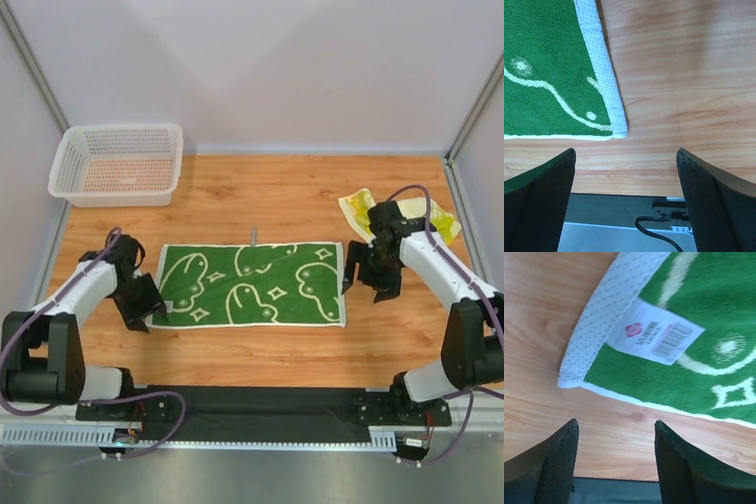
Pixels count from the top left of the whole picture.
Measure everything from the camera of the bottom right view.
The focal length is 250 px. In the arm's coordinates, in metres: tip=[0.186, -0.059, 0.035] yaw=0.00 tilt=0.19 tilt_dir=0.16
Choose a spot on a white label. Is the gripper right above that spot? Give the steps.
White label: pixel (654, 332)
Where the gripper would land: (609, 392)
Gap right in the image ~ 0.026 m
Gap up in the image ~ 0.046 m
Image right, in the arm's axes = (cos(yaw), sin(yaw)) = (cos(0.00), sin(0.00)) = (1.000, 0.000)
Image up, in the arm's axes = (-sin(yaw), cos(yaw)) = (0.000, 1.000)
Move = gap right * image right + gap up * image up = 0.026 * (1.000, 0.000) + 0.046 * (0.000, 1.000) = (0.026, 0.046) m
Target = tip + move = (0.186, -0.059) + (0.026, 0.046) = (0.212, -0.013) m
Length of the move = sqrt(0.026**2 + 0.046**2) = 0.053 m
Lined up (within 0.02 m)? 0.053 >= 0.02, so no
